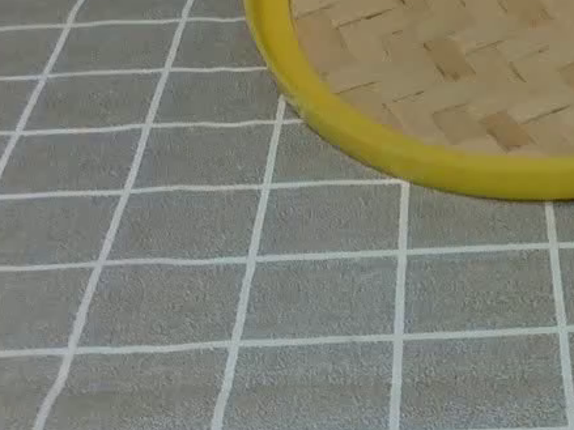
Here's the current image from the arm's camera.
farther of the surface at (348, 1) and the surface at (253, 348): The surface at (348, 1)
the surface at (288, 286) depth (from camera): 36.0 centimetres
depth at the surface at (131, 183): 41.7 centimetres
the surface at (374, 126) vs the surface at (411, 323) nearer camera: The surface at (411, 323)
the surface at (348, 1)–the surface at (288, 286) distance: 14.0 centimetres
